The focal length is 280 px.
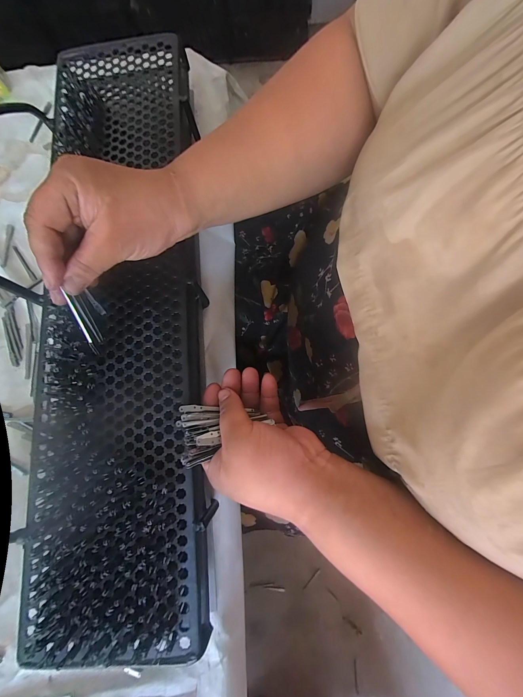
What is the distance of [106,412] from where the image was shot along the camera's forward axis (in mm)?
248

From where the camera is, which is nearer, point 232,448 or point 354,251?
point 232,448

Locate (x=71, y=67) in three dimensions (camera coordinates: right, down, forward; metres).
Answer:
(-0.217, -0.321, 0.337)

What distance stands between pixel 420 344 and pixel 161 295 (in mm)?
226

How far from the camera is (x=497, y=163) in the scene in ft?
0.462

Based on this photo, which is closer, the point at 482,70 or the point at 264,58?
the point at 482,70

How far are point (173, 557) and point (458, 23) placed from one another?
0.388m

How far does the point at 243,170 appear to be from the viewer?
0.791 feet

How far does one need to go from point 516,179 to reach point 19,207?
1.711ft

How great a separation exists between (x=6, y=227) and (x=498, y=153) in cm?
51.4

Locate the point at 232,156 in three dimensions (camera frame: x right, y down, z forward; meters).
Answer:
(-0.024, -0.154, 0.235)

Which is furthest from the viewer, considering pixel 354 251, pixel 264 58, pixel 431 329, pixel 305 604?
pixel 264 58

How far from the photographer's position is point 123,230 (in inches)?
8.18

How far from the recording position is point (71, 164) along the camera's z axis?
19.2cm

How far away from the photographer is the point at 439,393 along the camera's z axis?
17.0 centimetres

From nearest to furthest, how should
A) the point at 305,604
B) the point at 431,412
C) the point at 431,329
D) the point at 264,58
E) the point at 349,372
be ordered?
1. the point at 431,412
2. the point at 431,329
3. the point at 349,372
4. the point at 305,604
5. the point at 264,58

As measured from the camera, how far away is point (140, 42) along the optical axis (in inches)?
13.18

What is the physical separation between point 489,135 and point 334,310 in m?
0.151

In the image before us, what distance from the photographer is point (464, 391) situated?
152mm

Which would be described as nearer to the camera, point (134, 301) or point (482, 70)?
point (482, 70)

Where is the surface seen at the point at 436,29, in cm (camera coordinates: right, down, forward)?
(10.8, -19.6, 18.1)

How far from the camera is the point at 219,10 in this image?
0.965 metres

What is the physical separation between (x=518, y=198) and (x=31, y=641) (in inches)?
16.97
